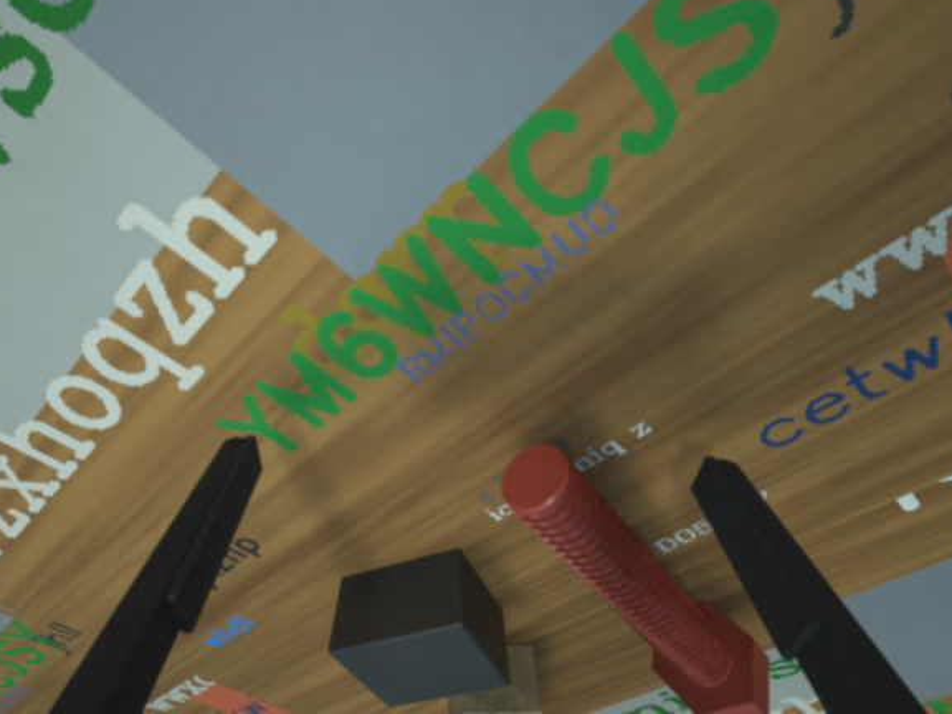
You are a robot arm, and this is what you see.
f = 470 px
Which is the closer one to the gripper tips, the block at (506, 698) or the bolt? the bolt
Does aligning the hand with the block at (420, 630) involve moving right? no
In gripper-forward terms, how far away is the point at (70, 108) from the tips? 1.1cm
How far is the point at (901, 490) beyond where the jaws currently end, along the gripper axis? 1.4cm
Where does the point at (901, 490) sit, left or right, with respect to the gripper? right
